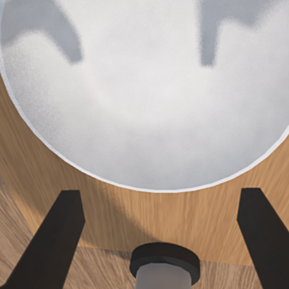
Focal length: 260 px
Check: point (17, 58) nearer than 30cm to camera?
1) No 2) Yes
2
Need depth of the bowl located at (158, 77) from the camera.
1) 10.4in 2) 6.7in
2
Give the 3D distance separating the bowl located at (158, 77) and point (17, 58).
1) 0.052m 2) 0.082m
2
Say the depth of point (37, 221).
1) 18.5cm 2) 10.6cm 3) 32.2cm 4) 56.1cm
3
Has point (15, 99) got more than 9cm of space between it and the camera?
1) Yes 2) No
1
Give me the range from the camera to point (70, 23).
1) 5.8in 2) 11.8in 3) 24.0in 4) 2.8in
1
